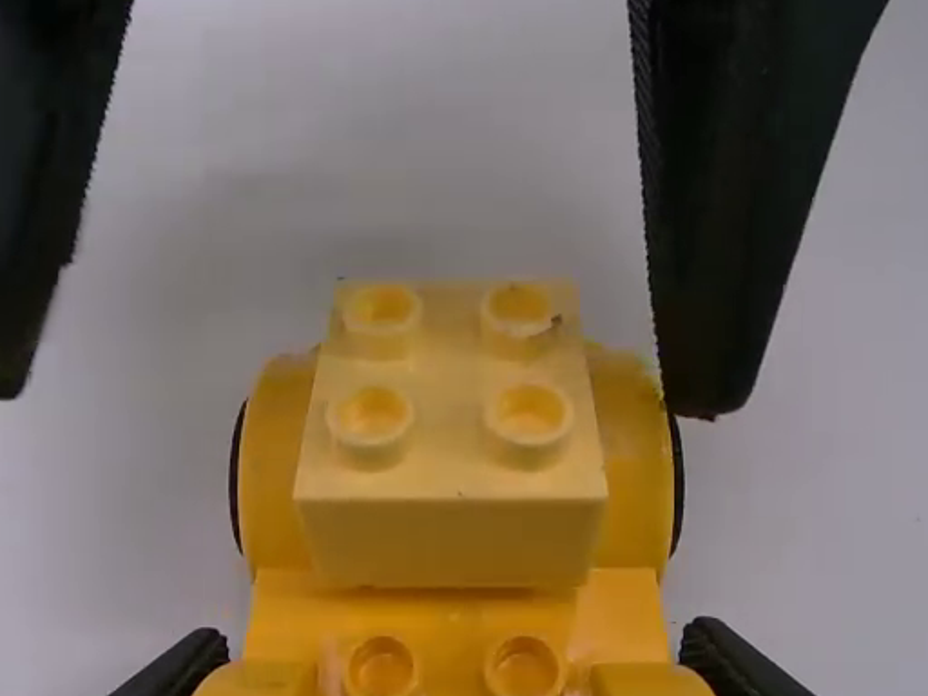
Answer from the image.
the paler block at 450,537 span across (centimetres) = 3.3
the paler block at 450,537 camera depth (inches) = 3.1
